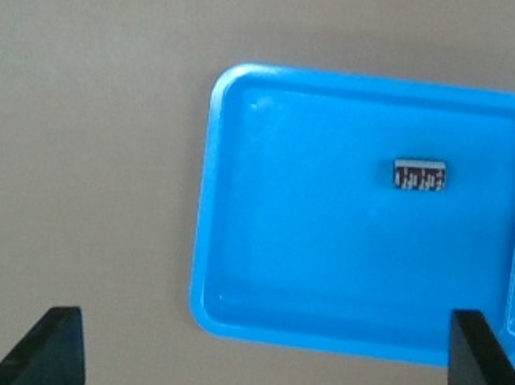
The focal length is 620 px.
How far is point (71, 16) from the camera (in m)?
0.61
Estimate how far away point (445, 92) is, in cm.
57.7
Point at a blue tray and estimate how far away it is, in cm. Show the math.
Pixel: (320, 255)
Endpoints: (360, 354), (393, 80)
Apparent span = √((393 - 360)² + (354 - 80)²) = 276 px
Physical span ≈ 26.2 cm
Depth = focal length × physical span / apparent span = 620 × 26.2 / 276 = 58.9 cm
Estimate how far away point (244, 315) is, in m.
0.60
